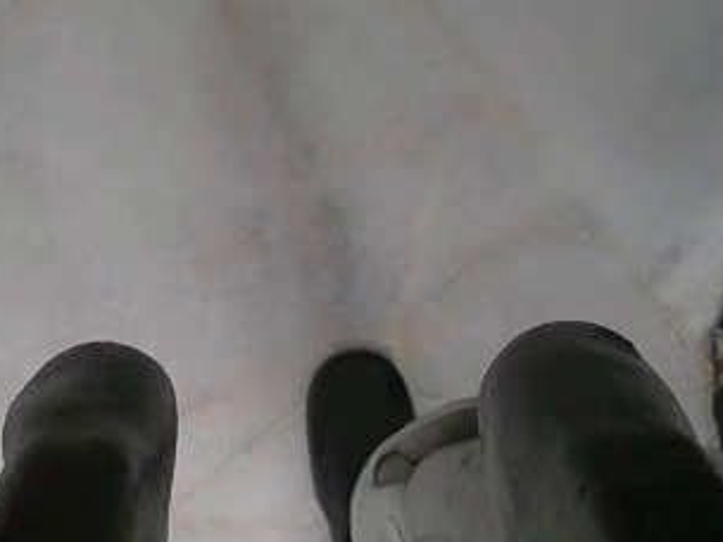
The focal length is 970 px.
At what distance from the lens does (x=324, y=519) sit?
588 millimetres

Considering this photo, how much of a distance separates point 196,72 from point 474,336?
230 mm

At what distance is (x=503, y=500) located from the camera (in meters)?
0.10

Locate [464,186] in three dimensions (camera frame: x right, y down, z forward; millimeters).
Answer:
(61, -50, 595)

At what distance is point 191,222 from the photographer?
57.8 cm

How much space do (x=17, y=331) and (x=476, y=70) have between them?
0.32 m

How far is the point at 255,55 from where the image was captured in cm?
58.0

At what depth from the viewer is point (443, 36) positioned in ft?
1.94

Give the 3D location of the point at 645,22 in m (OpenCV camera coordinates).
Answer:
(0.167, -0.147, 0.604)

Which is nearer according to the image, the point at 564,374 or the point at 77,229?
the point at 564,374

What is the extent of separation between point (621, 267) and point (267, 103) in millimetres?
236

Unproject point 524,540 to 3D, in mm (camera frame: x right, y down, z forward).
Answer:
(15, 25, 89)

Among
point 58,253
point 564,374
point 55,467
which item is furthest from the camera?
point 58,253

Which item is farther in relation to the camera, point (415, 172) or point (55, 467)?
point (415, 172)

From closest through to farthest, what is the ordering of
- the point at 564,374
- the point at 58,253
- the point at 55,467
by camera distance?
1. the point at 55,467
2. the point at 564,374
3. the point at 58,253

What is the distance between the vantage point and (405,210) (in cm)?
59.1

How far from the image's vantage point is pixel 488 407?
4.07 inches

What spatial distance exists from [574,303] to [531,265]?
3.5 cm

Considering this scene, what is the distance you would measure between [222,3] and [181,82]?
0.05 metres

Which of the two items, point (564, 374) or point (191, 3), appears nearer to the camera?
point (564, 374)

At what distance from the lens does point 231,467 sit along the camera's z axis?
1.913 ft

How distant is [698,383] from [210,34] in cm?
36.4

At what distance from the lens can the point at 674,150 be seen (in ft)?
2.00
